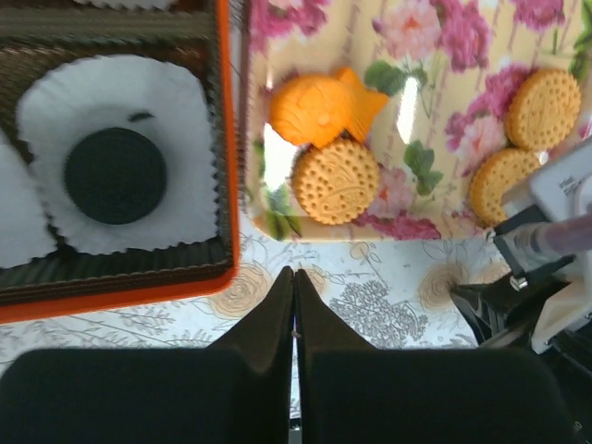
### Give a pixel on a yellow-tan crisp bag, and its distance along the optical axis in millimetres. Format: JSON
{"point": null, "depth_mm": null}

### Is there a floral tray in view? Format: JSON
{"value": true}

